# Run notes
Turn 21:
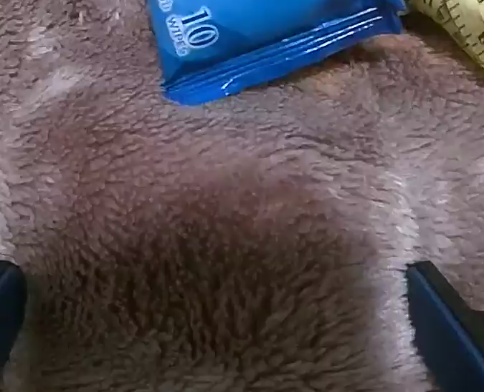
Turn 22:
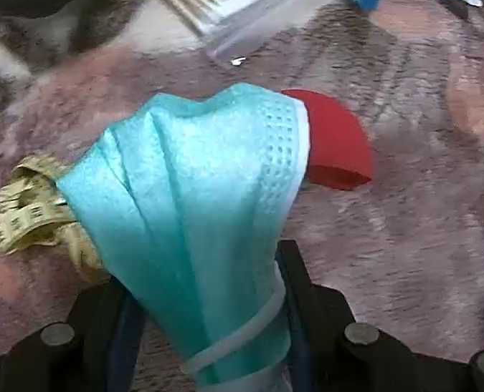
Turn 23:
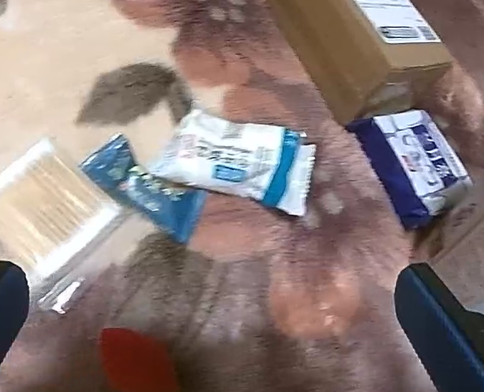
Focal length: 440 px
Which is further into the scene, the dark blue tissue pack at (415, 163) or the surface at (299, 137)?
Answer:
The dark blue tissue pack at (415, 163) is the farther one.
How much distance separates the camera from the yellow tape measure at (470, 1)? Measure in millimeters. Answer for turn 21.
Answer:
Roughly 109 millimeters.
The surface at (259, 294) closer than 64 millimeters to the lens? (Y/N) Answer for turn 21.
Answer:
N
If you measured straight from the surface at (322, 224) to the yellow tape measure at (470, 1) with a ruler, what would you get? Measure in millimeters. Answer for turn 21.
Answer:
It's about 80 millimeters.
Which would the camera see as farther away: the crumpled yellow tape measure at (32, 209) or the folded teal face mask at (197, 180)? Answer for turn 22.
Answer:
The more distant is the crumpled yellow tape measure.
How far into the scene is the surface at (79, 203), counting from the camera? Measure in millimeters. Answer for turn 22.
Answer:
It's roughly 92 millimeters from the lens.
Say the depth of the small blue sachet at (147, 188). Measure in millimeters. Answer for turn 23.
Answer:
It's about 265 millimeters away.
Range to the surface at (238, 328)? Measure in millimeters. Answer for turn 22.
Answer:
The depth is 88 millimeters.
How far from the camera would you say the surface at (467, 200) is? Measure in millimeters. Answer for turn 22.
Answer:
It's about 212 millimeters away.
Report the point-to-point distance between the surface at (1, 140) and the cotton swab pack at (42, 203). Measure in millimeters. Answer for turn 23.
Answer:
62 millimeters or so.
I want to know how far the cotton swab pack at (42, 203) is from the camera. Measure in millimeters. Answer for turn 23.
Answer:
245 millimeters or so.
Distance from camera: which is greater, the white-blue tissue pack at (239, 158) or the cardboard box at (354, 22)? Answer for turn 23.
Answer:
The cardboard box lies farther out.
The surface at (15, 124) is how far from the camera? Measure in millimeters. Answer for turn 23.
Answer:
The surface at (15, 124) sits about 271 millimeters away.
